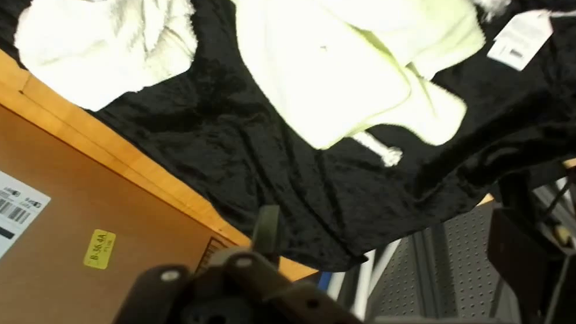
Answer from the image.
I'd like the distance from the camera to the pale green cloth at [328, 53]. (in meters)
I'd say 0.33 m.
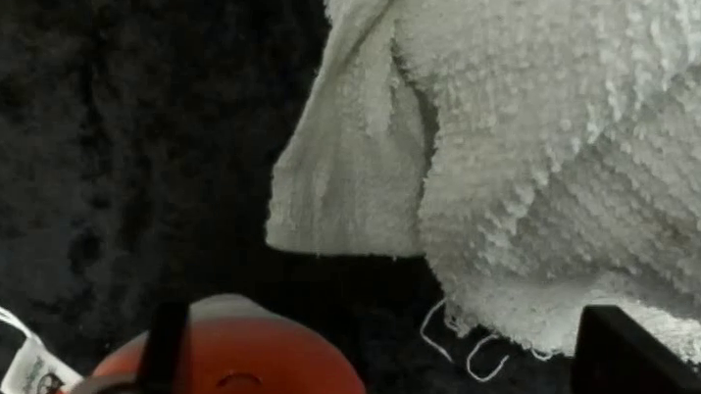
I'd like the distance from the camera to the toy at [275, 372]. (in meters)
I'd say 0.18 m.
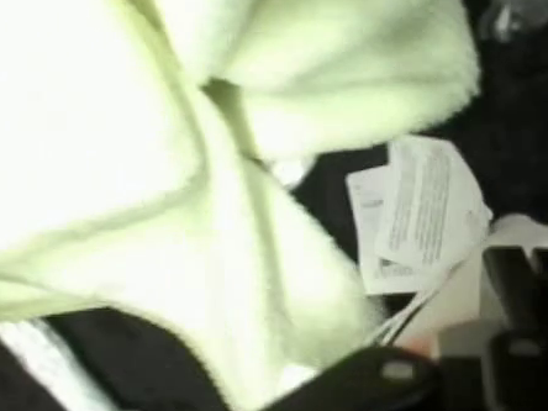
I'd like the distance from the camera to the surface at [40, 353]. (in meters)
I'd say 0.27 m.
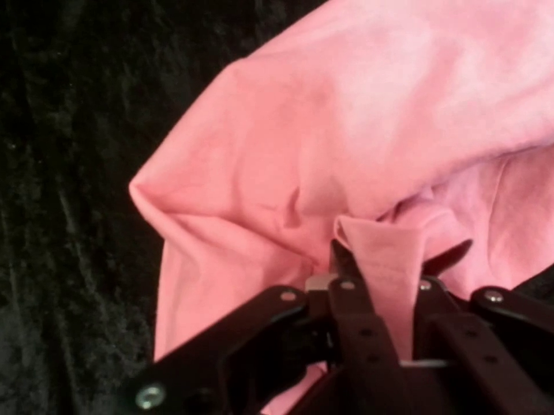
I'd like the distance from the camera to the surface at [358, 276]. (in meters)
I'd say 0.13 m.
